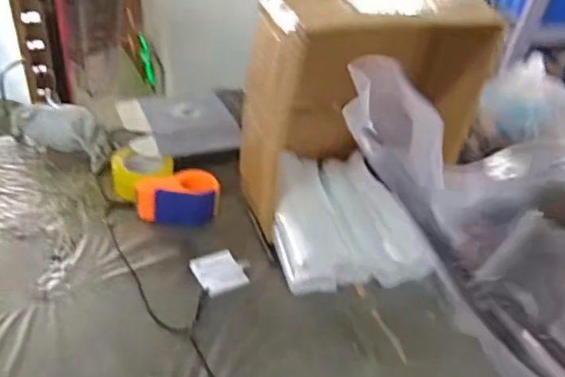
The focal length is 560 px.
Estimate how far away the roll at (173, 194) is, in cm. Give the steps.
Edges: (136, 195), (219, 195)
Real size ≈ 15.9 cm
Size in pixels = 219 − 136 = 83 px
Distance = focal length × real size / size in pixels = 560 × 15.9 / 83 = 107.3 cm
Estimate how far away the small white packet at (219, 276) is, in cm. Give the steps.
Edges: (197, 282), (243, 264)
Real size ≈ 8.7 cm
Size in pixels = √((243 − 197)² + (282 − 264)²) = 49 px
Distance = focal length × real size / size in pixels = 560 × 8.7 / 49 = 99.4 cm
